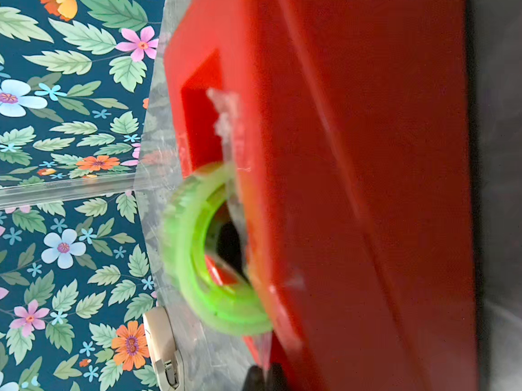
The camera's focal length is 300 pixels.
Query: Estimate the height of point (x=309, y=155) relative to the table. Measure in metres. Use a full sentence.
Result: Relative to the table, the height of point (x=309, y=155) is 0.057 metres.
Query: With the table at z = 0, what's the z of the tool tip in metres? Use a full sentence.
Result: To bring its tips level with the table, the hand must descend 0.058 metres.
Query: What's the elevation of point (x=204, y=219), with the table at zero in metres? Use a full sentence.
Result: Relative to the table, the height of point (x=204, y=219) is 0.073 metres.
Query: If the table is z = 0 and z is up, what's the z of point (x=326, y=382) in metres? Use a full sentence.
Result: Relative to the table, the height of point (x=326, y=382) is 0.057 metres.
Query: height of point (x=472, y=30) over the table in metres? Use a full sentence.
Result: Relative to the table, the height of point (x=472, y=30) is 0.000 metres.
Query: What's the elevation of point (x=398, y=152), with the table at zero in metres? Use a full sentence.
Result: Point (x=398, y=152) is 0.033 metres above the table.
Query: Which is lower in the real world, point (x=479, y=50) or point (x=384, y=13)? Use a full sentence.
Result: Of point (x=479, y=50) and point (x=384, y=13), point (x=479, y=50) is lower.
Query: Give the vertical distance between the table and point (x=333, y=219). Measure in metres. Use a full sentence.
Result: Measured up from the table, point (x=333, y=219) is at 0.052 metres.
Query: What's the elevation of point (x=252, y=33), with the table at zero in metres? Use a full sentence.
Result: Point (x=252, y=33) is 0.066 metres above the table.
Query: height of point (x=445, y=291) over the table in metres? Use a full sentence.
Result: Relative to the table, the height of point (x=445, y=291) is 0.019 metres.
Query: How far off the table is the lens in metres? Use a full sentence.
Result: The lens's height over the table is 0.094 metres.
